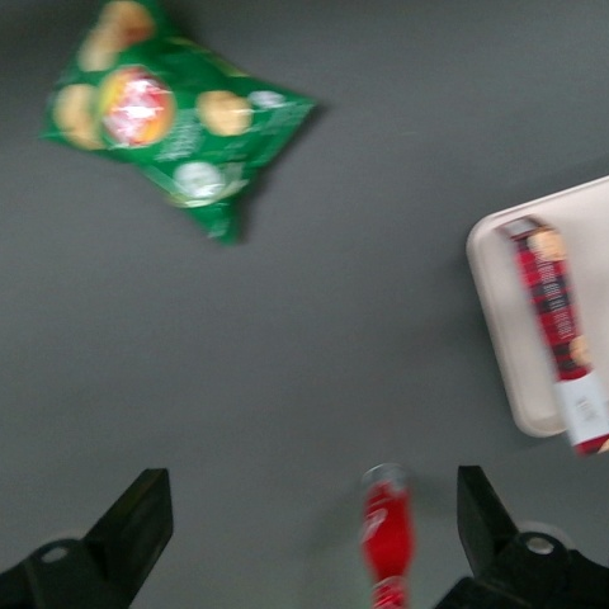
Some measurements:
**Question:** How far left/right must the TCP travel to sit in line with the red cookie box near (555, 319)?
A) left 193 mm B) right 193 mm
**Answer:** B) right 193 mm

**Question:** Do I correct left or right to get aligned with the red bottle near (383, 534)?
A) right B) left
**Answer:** A) right

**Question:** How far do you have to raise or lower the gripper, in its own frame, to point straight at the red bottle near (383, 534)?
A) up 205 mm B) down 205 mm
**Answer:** B) down 205 mm

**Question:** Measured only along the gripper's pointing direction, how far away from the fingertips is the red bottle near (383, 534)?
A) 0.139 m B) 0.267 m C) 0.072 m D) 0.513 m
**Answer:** B) 0.267 m

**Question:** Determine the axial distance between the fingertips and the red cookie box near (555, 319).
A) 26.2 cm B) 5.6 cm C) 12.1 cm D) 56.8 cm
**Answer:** A) 26.2 cm

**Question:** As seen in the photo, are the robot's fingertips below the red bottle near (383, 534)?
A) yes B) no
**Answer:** B) no

